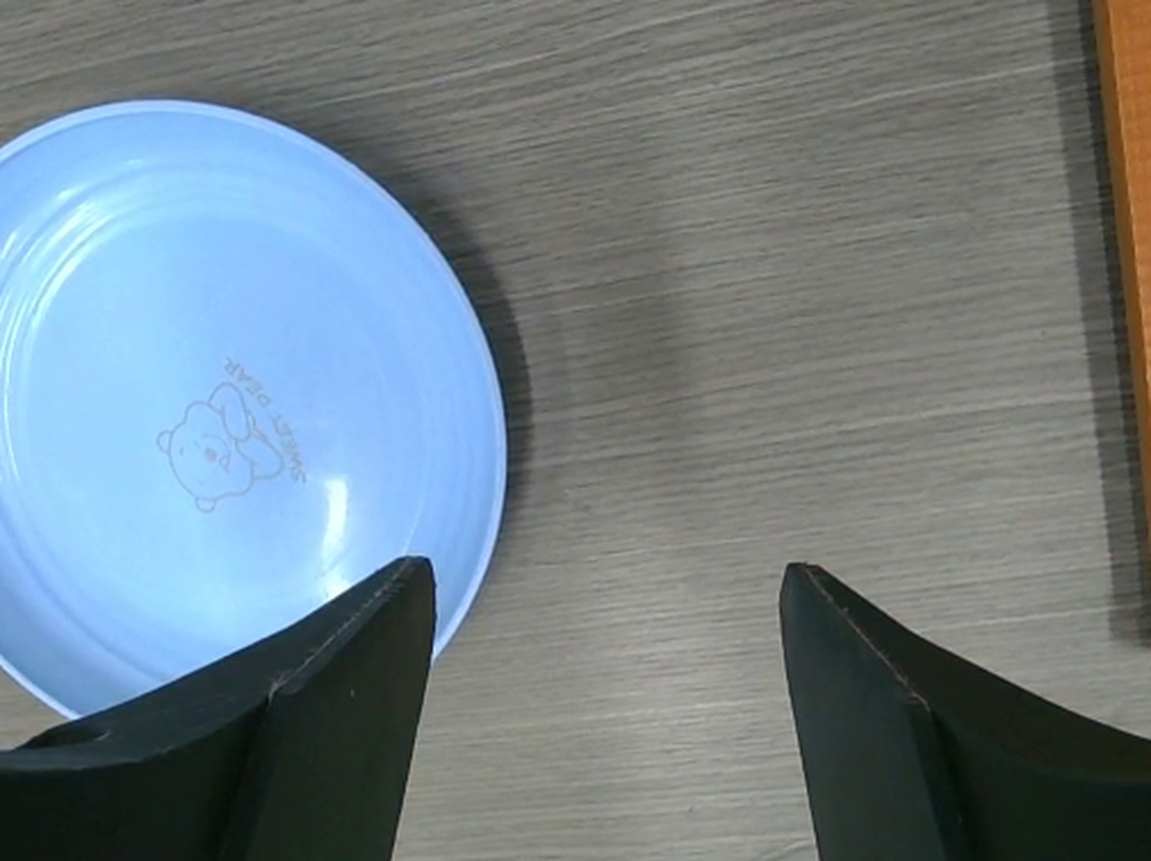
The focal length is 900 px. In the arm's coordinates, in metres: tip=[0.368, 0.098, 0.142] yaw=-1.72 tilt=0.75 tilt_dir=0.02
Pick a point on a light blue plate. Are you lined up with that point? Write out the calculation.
Light blue plate: pixel (192, 383)
Going straight down, the gripper lands at: (674, 478)
Gap right in the image ≈ -0.153 m
Gap up in the image ≈ 0.027 m
Image right, in the arm's axes = (cos(yaw), sin(yaw)) = (cos(-1.72), sin(-1.72)) = (-0.149, -0.989)
Image up, in the arm's axes = (-sin(yaw), cos(yaw)) = (0.989, -0.149)
Move = gap right · image right + gap up · image up = -0.153 · (-0.149, -0.989) + 0.027 · (0.989, -0.149) = (0.050, 0.147) m
Target = tip + move = (0.368, 0.098) + (0.050, 0.147) = (0.418, 0.245) m
Distance to move = √(0.050² + 0.147²) = 0.155 m
Lined up (within 0.02 m)? 0.155 ≥ 0.02, so no
